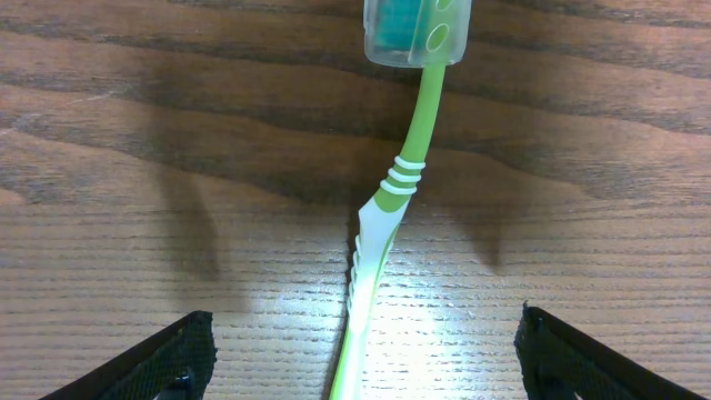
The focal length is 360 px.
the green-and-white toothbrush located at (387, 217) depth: 0.09 m
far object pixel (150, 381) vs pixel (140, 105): pixel (140, 105)
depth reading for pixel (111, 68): 0.09 m
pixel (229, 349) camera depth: 0.12 m
